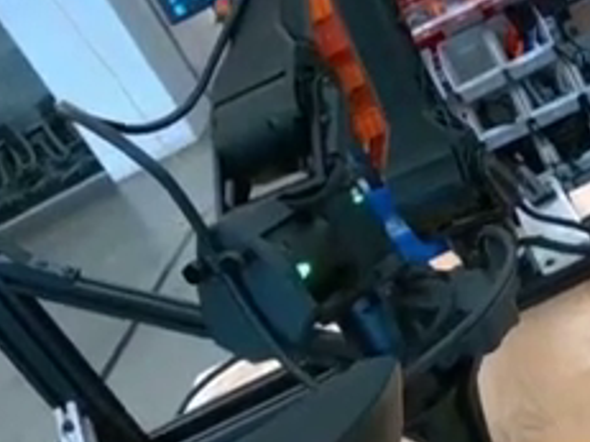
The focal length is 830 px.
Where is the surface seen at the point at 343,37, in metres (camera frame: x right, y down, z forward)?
(0.040, -0.142, 0.651)

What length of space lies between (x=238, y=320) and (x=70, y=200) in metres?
5.621

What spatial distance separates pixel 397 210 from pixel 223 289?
0.241 meters

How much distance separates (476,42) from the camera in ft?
7.236

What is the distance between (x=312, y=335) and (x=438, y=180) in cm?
23.2

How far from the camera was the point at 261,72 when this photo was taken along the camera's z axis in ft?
1.606

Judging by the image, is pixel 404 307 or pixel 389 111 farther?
pixel 389 111

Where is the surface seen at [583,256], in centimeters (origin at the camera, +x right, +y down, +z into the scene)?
(23.9, 2.9, 65.8)

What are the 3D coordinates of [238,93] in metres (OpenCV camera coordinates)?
(-0.029, -0.073, 0.495)

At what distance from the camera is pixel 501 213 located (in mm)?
647

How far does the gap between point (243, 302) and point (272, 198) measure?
0.066 meters

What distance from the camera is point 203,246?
439 mm

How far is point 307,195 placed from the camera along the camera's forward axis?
0.458 m

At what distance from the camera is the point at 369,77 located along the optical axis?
0.639 metres

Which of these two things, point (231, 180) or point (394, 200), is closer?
point (231, 180)

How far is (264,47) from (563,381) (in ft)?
0.990

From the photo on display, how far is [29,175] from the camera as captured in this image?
227.12 inches

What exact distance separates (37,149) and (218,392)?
5136mm

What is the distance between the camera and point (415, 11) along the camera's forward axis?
89.21 inches

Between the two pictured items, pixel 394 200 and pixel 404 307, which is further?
pixel 394 200

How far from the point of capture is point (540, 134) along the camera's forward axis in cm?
224.9
